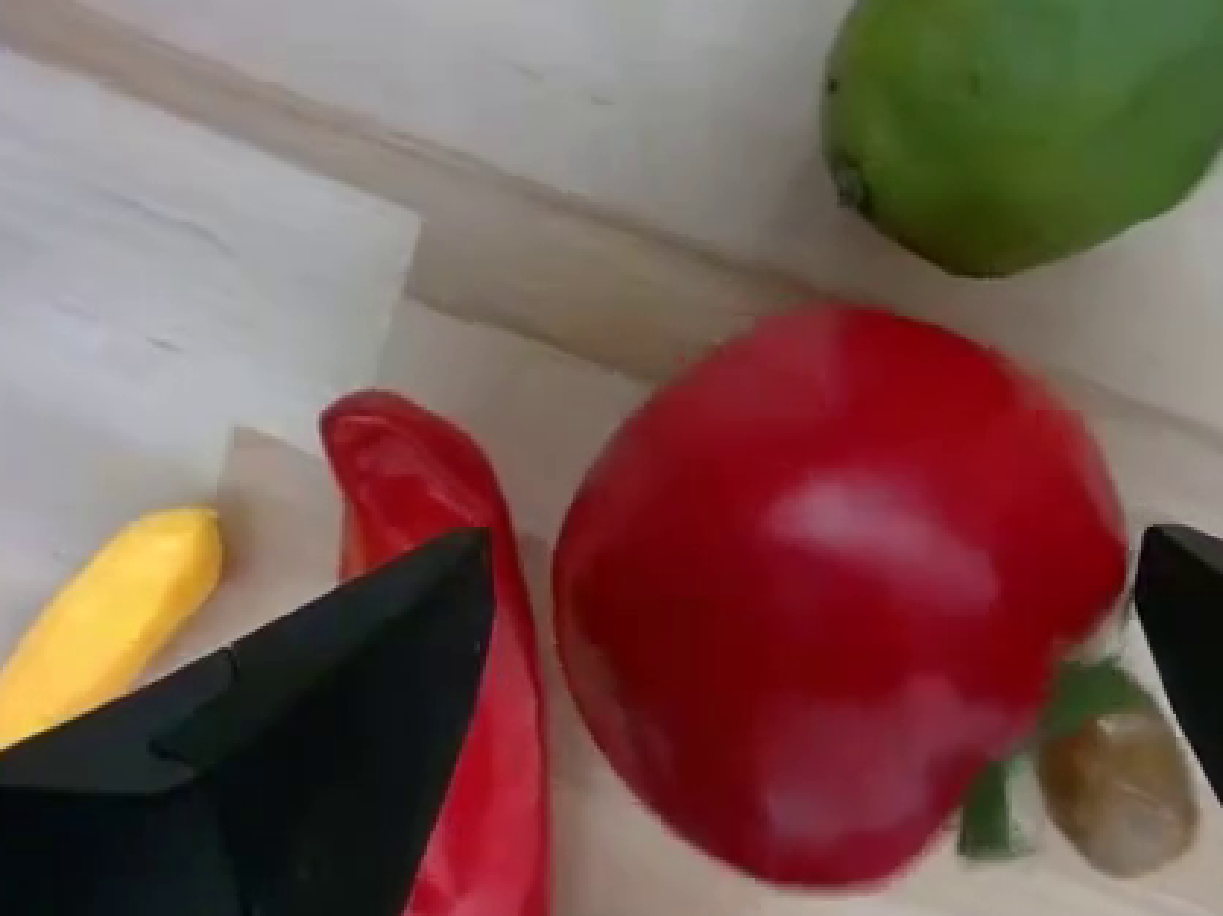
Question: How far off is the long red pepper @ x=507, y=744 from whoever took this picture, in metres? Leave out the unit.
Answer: 0.136

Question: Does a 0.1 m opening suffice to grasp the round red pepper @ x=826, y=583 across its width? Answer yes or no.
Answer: Yes.

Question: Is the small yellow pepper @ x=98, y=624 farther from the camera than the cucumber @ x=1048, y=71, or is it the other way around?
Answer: small yellow pepper

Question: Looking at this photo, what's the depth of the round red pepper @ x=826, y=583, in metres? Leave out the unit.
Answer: 0.091

